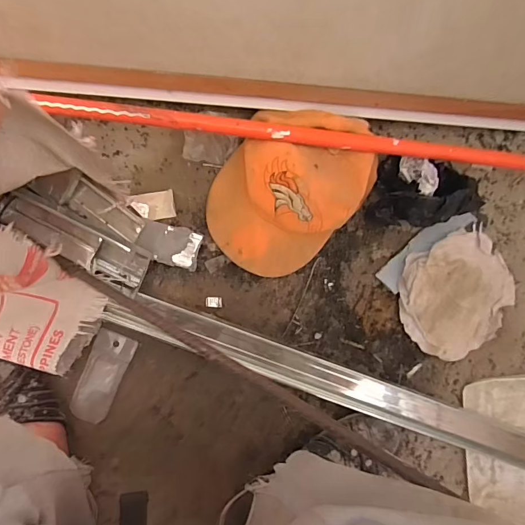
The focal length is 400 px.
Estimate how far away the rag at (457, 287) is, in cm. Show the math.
Edges: (459, 230), (459, 360)
Actual size ≈ 18.6 cm
Apparent size = 360 − 230 = 130 px
Distance from the camera = focal length × actual size ÷ apparent size = 400 × 18.6 ÷ 130 = 57.2 cm
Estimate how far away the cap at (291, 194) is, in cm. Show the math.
Edges: (208, 191), (370, 191)
Actual size ≈ 21.3 cm
Apparent size = 370 − 208 = 162 px
Distance from the camera = focal length × actual size ÷ apparent size = 400 × 21.3 ÷ 162 = 52.6 cm
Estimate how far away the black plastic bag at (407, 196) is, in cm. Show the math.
Edges: (373, 189), (484, 203)
Actual size ≈ 14.9 cm
Apparent size = √((484 − 373)² + (203 − 189)²) = 112 px
Distance from the camera = focal length × actual size ÷ apparent size = 400 × 14.9 ÷ 112 = 53.2 cm
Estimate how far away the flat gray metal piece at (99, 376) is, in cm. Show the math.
Edges: (120, 333), (81, 420)
Actual size ≈ 12.8 cm
Apparent size = √((120 − 81)² + (420 − 333)²) = 95 px
Distance from the camera = focal length × actual size ÷ apparent size = 400 × 12.8 ÷ 95 = 53.9 cm
